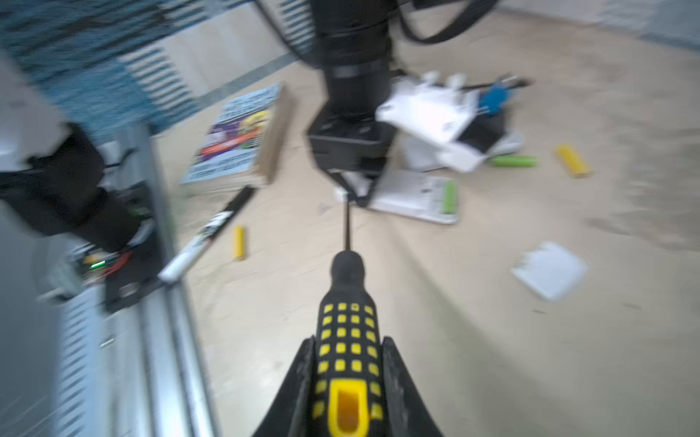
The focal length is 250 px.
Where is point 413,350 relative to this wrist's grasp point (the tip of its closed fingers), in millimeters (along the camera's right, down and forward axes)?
(56, 54, 110)

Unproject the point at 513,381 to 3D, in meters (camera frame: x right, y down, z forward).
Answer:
(0.122, 0.113, 0.179)

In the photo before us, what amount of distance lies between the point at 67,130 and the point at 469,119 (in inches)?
14.11

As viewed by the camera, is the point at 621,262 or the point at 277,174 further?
the point at 277,174

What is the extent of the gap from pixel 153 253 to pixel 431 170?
1.195ft

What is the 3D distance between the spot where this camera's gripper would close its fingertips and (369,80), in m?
0.160

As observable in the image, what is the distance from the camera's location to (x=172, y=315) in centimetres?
26.9

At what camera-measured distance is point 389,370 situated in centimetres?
6.8

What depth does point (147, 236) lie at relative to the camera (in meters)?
0.333

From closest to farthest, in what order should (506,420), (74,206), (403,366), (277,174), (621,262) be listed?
(403,366)
(506,420)
(621,262)
(74,206)
(277,174)

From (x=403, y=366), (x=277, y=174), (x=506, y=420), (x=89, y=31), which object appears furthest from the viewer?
(x=89, y=31)

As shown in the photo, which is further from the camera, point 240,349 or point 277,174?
point 277,174

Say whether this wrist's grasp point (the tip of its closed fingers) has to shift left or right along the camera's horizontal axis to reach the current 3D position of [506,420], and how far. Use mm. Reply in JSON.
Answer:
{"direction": "right", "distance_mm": 110}

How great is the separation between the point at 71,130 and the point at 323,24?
0.270 meters

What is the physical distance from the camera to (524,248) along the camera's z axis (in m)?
0.230

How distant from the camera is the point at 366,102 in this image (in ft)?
0.600

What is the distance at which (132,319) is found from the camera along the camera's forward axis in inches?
10.81

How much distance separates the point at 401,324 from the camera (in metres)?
0.216

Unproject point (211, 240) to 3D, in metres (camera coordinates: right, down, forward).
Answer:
(-0.167, 0.029, 0.306)

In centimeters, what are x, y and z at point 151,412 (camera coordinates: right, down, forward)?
(-17.4, 16.5, 22.0)

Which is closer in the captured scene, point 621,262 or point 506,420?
point 506,420

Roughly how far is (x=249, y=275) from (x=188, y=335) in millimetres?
78

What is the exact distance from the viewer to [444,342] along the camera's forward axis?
20.2 centimetres

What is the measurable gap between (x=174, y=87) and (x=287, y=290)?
52.1 cm

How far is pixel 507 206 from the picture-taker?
256 millimetres

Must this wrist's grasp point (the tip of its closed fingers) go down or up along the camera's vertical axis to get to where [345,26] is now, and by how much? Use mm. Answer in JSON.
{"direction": "up", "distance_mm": 156}

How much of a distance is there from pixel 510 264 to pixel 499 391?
99 millimetres
